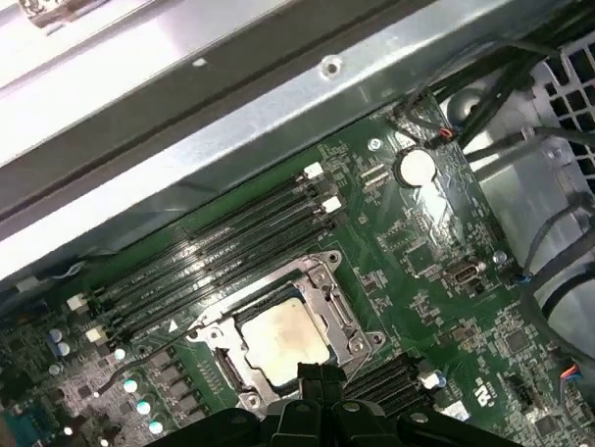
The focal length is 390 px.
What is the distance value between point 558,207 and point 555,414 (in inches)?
5.17

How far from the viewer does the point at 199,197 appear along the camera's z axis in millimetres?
202

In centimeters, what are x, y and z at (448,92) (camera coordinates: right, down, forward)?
(9.4, -8.1, 24.1)

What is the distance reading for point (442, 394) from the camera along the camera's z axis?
9.32 inches

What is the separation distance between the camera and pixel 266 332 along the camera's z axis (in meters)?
0.22

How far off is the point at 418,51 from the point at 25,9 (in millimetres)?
258

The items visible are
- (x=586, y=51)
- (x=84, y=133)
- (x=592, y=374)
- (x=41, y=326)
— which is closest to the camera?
(x=84, y=133)

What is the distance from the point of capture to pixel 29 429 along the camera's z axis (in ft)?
0.73

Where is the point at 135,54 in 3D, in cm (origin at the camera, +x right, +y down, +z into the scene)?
(-10.3, -10.8, 24.8)

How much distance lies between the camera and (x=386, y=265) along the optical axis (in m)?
0.23

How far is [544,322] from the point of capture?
231 millimetres

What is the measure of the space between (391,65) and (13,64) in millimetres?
263

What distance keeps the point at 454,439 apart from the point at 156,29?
267 millimetres

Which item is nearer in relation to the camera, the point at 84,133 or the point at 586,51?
the point at 84,133

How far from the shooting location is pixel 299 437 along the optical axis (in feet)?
0.31

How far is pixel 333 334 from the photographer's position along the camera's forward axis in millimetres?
226

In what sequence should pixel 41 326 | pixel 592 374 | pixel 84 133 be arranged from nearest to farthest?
pixel 84 133, pixel 41 326, pixel 592 374

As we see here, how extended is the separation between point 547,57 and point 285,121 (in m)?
0.22

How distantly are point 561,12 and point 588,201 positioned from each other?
0.11 meters

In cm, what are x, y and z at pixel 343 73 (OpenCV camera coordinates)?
(0.9, -3.0, 7.7)

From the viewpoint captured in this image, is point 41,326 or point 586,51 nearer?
point 586,51

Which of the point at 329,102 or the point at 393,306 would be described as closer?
the point at 329,102

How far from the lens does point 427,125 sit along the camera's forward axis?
8.82 inches
